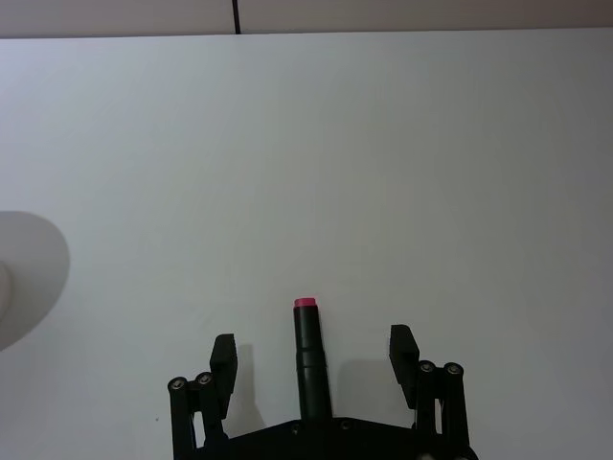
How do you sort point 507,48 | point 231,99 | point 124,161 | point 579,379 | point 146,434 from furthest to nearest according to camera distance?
point 507,48, point 231,99, point 124,161, point 579,379, point 146,434

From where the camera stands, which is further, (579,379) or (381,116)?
(381,116)

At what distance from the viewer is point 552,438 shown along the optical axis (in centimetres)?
21.0

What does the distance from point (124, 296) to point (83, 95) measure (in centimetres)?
17.7

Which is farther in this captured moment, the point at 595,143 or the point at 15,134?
the point at 595,143

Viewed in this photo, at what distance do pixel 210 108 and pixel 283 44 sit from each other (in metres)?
0.102

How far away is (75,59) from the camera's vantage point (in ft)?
1.042

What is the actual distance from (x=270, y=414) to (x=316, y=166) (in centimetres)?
16.8

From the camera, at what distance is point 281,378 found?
213mm

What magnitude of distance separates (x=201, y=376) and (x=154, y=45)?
304 mm

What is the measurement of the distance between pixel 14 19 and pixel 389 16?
0.323 metres

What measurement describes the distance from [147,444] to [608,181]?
14.69 inches

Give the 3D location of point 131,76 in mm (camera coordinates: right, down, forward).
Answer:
(-143, -129, 312)

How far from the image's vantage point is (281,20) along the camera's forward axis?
338mm

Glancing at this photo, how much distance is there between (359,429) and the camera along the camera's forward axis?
4.29 inches

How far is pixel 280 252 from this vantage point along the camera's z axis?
24.7 centimetres

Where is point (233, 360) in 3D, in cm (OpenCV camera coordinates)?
(-3.0, 5.6, 16.1)

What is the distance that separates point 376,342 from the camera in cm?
22.6

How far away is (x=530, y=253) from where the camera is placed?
26.4cm

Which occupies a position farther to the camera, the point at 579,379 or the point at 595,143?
the point at 595,143

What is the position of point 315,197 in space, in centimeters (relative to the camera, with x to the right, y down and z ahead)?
(0.9, -2.3, 26.7)

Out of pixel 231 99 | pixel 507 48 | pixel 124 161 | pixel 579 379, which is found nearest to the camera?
pixel 579 379

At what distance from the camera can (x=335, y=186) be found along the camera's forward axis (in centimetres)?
27.3
